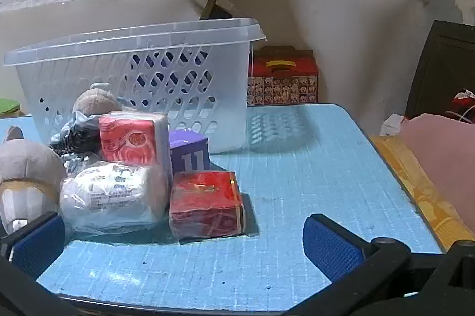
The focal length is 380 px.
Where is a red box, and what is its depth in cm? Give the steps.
Location: (205, 200)
Edge pixels: (170, 205), (242, 203)
Span in the image = √((242 − 170)² + (205 − 203)²) = 72 px
Physical span ≈ 4.7 cm
Distance = focal length × physical span / span in the image = 380 × 4.7 / 72 = 24.8 cm
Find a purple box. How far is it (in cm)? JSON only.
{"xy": [188, 146], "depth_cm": 30.8}
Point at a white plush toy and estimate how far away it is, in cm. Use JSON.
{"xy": [26, 171], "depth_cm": 23.7}
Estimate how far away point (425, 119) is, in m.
0.83
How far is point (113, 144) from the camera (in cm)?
27.5
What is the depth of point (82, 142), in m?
0.29
